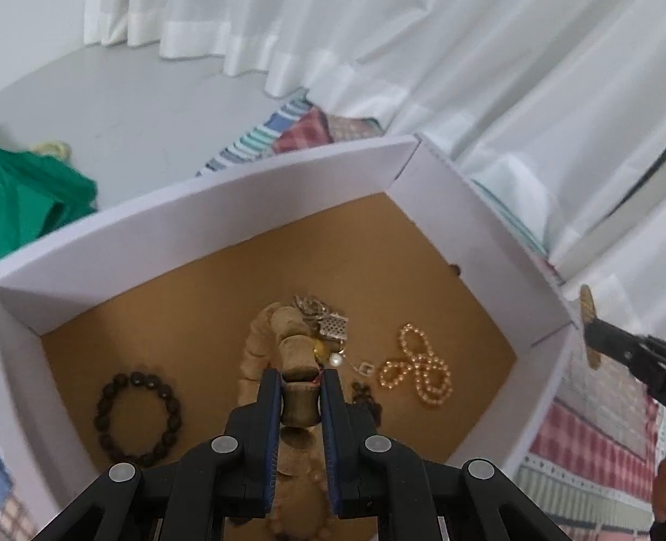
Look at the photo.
<question>Depth estimate for the surface at (89, 251), please. Tell me briefly.</question>
<answer>7.3 inches.</answer>
<question>Range to the white box at (192, 217)? Tell me briefly.</question>
<answer>9.4 inches.</answer>
<question>Distance from camera to the surface at (148, 99) minus distance to the surface at (531, 517): what is it? Answer in a sentence.</question>
<answer>The surface at (148, 99) sits 15.0 inches further back.</answer>
<question>distance from camera to the surface at (534, 66)? Tell me briefly.</question>
<answer>Roughly 14.8 inches from the viewpoint.</answer>
<question>What's the z-distance of the surface at (517, 280) from the camera? Tell me briefly.</question>
<answer>14.0 inches or so.</answer>
<question>The surface at (484, 376) — depth? Tell me briefly.</question>
<answer>About 13.6 inches from the camera.</answer>
<question>If I'm looking through this camera, how far away is the surface at (443, 66)? Tell me briefly.</question>
<answer>About 16.8 inches from the camera.</answer>
